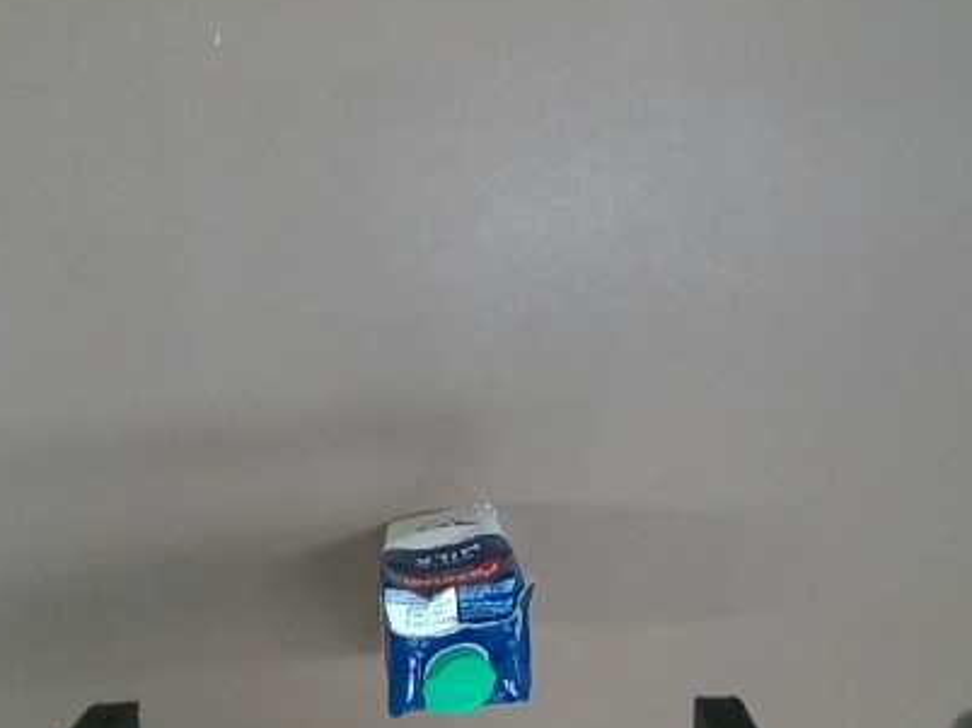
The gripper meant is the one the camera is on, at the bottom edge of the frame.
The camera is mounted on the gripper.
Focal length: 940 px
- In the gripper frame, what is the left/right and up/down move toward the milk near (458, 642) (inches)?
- The in-plane displacement from the gripper axis to the milk near (458, 642) amounts to 0.1 inches right and 3.8 inches down.
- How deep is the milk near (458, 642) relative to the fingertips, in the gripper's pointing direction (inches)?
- Along the gripper's pointing direction, the milk near (458, 642) lies ahead of the fingertips by 10.4 inches.
